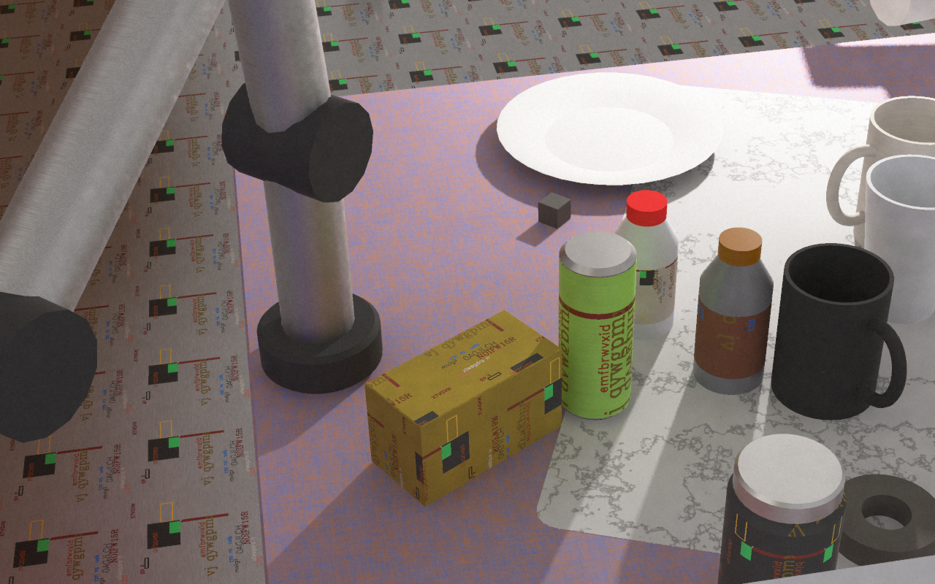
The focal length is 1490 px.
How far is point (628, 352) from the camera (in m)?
1.052
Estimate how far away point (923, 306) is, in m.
1.149
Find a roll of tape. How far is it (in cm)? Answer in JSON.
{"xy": [891, 504], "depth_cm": 98.4}
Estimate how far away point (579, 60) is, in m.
3.549
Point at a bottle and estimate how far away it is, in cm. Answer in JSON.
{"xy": [651, 262], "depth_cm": 111.0}
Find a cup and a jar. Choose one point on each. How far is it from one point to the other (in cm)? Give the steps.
Cup: at (904, 231), depth ~ 110.2 cm
Jar: at (782, 510), depth ~ 79.4 cm
Offset across the image ~ 22.3 cm
Depth offset = 110.2 - 79.4 = 30.8 cm
Distance = sqrt(offset across the image**2 + depth offset**2) = sqrt(22.3**2 + 30.8**2) = 38.0 cm
